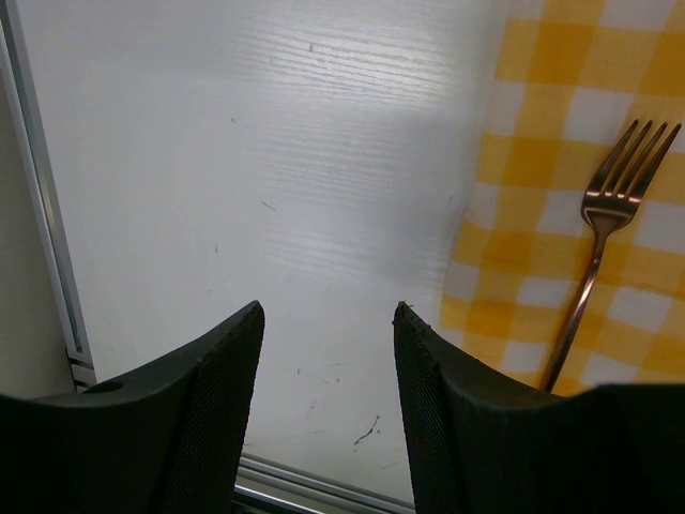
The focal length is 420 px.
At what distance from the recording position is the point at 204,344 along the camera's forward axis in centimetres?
10.4

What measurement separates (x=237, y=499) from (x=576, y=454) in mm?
445

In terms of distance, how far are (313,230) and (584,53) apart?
0.17 m

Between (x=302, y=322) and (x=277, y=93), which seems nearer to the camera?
(x=277, y=93)

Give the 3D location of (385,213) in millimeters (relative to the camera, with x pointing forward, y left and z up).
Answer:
(259, -27, 29)

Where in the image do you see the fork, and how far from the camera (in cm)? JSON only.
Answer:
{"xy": [606, 230], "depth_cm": 22.6}

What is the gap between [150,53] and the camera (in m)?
0.26

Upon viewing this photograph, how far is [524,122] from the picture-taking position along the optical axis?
0.682 feet

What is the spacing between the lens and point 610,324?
0.804 ft

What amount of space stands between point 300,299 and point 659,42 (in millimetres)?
241

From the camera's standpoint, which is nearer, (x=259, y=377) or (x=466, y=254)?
(x=466, y=254)

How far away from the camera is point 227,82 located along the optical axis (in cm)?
25.1

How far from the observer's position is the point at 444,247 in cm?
25.8

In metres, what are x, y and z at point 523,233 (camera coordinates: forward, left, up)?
(0.233, -0.101, 0.015)

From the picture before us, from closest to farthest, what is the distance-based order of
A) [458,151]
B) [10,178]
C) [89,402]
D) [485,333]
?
[89,402], [458,151], [485,333], [10,178]

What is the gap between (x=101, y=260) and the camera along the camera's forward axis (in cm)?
33.5

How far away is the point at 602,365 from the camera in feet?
0.84
